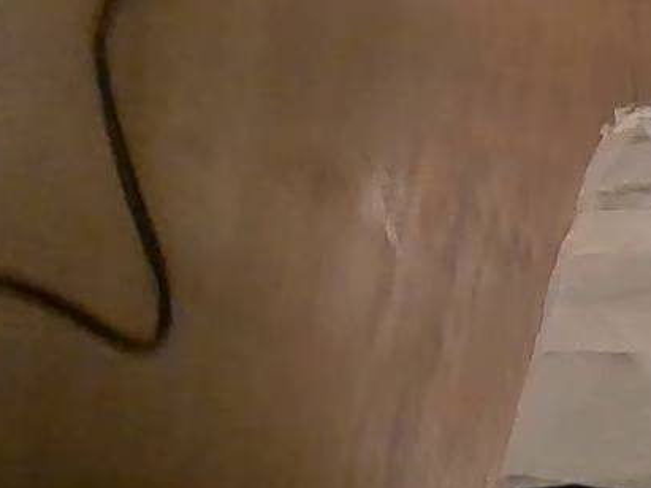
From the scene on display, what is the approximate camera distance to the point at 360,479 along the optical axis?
0.637 metres

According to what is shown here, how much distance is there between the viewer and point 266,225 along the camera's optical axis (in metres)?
0.636

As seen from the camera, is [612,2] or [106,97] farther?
[106,97]

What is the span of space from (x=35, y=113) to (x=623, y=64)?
352 mm

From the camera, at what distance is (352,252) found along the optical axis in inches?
24.61

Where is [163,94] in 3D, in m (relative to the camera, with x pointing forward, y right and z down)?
(0.644, -0.092, -0.090)

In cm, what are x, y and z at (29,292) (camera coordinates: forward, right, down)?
(67.6, -17.2, 2.8)

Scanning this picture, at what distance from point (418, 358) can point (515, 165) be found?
130 mm

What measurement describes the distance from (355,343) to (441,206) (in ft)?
0.319

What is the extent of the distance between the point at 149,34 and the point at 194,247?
5.11 inches

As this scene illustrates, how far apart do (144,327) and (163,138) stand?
0.375ft

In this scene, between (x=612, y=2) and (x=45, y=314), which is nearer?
(x=612, y=2)

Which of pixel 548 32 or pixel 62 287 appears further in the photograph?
pixel 62 287

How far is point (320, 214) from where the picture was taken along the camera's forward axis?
62.8 cm

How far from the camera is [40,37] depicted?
0.659 m

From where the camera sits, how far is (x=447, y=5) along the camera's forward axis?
0.598 m

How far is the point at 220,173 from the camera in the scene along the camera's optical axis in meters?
0.640

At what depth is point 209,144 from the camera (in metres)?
0.640

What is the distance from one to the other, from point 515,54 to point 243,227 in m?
0.193

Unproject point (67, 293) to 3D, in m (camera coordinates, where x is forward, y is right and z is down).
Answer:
(0.670, -0.150, 0.029)

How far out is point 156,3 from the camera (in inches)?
25.21
